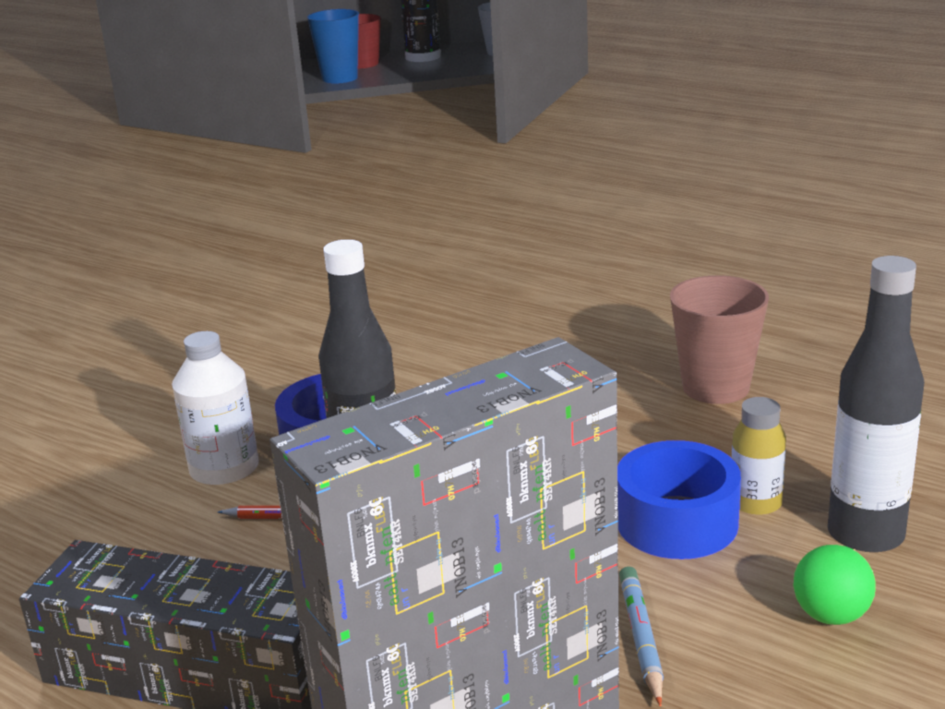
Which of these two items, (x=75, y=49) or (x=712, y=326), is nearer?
(x=712, y=326)

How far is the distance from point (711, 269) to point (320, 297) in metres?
0.45

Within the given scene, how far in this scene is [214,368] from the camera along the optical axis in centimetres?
109.0

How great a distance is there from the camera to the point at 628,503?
3.268 feet

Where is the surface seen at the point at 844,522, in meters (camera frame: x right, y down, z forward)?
(0.289, 0.130, 0.986)

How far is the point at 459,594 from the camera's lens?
73.0cm

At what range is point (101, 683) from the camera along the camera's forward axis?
2.919 ft

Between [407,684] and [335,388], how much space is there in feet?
1.11

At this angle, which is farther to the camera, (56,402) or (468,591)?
(56,402)

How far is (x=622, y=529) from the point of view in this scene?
40.10 inches

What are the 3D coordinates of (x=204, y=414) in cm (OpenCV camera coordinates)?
(-23.1, 5.1, 109.2)

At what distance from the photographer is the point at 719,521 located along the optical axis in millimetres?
984

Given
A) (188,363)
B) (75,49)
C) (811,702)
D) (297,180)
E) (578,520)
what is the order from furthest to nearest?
1. (75,49)
2. (297,180)
3. (188,363)
4. (811,702)
5. (578,520)

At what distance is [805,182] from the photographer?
1.70m

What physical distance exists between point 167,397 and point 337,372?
0.33 m

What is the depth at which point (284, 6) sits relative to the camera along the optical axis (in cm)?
182.3

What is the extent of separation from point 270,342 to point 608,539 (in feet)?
2.20
